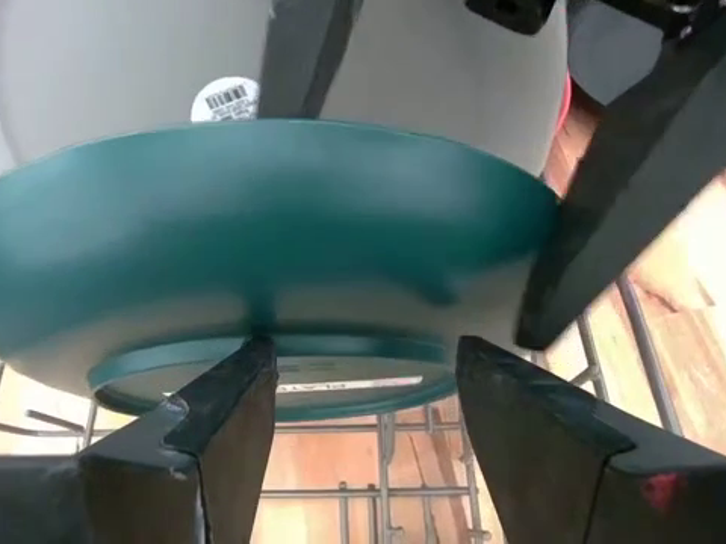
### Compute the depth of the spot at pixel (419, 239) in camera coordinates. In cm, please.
9.1cm

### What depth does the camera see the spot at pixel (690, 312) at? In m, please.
0.311m

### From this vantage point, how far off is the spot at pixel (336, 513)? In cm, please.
27.5cm

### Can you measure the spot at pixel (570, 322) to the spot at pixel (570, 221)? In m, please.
0.022m

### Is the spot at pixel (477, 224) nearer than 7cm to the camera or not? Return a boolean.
False

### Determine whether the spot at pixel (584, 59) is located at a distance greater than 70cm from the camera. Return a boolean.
False

